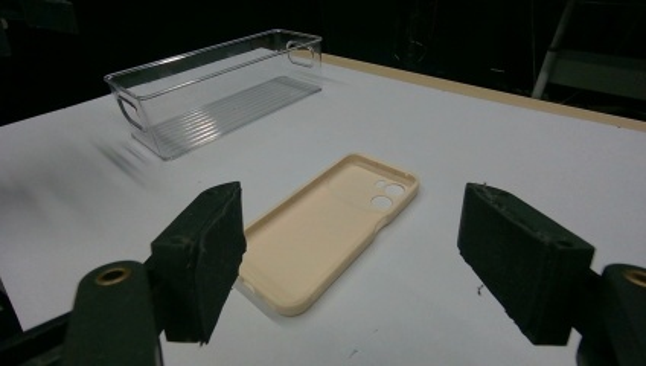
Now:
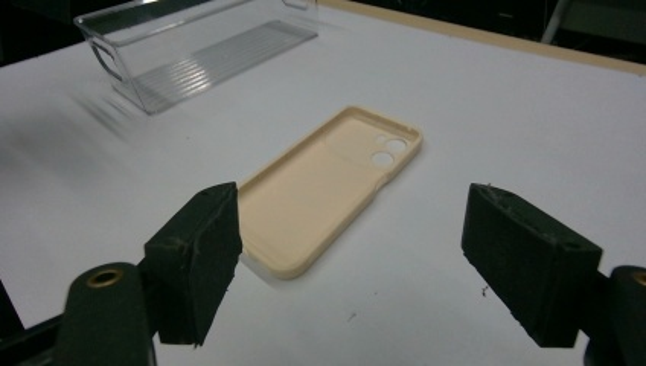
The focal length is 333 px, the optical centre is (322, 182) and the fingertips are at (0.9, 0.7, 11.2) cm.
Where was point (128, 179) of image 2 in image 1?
[142, 216]
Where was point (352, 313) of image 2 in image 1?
[353, 349]
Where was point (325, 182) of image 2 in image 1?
[327, 223]
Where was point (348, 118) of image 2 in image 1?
[349, 164]
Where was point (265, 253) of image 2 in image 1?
[270, 291]
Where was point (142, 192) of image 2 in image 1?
[154, 231]
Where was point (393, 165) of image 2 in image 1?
[392, 208]
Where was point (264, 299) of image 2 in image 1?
[268, 335]
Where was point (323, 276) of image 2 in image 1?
[326, 313]
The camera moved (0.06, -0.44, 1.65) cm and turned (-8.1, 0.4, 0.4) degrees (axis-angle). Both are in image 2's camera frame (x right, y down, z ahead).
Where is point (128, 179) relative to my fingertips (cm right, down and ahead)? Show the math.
In image 1: (142, 216)
Lens distortion: small
Corrected for the turn = (142, 216) rotated by (8.1, -0.4, -0.4) degrees = (140, 170)
Disparity in x = 140 - 128 = 12 px
Pixels from centre = 140 - 322 = -182 px
Depth = (focal length × move right - pixels from centre × move ahead) / disparity = (333 × 0.06 - (-182) × 1.65) / 12 = (19.98 - (-300.3)) / 12 = 320.28 / 12 = 26.7 cm
Right of the camera ≈ -15.7 cm
Down from the camera ≈ -0.3 cm
From the fingertips = (right, down, depth) - fingertips = (-15.7, -0.3, 26.7) - (0.9, 0.7, 11.2) = (-16.6, -1.0, 15.5) cm
If I closed now, would that point be between the fingertips? no
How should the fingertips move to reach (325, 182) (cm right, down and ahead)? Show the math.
In image 1: (327, 223)
Lens distortion: small
Corrected for the turn = (327, 223) rotated by (8.1, -0.4, -0.4) degrees = (325, 176)
Disparity in y = 176 - 182 = -6 px, too small to triangulate
Depth by eye ≈ 25.0 cm
Right of the camera = (x - centre x) × depth / focal length = (325 - 322) × 25.0 / 333 = 0.2 cm
Down from the camera = (y - centre y) × depth / focal length = (182 - 182) × 25.0 / 333 = 0.0 cm
From the fingertips = (right, down, depth) - fingertips = (0.2, 0.0, 25.0) - (0.9, 0.7, 11.2) = (-0.7, -0.7, 13.8) cm
If I closed now, would that point be between the fingertips? no
